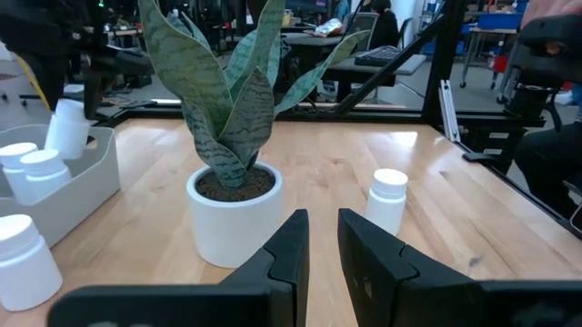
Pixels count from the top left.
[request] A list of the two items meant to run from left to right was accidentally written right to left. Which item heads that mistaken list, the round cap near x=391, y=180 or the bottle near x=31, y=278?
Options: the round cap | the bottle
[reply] the round cap
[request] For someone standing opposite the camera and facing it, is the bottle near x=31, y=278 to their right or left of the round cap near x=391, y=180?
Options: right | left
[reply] right
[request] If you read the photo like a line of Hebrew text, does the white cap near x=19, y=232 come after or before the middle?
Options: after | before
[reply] after
